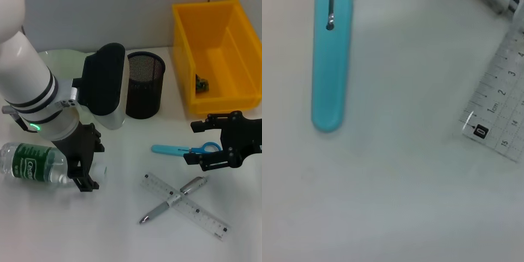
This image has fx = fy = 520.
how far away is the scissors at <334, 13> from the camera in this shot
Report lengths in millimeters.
Close to 252 millimetres.
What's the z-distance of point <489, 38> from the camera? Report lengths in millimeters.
249 millimetres, roughly.
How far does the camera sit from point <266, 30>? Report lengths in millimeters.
Approximately 262 millimetres.
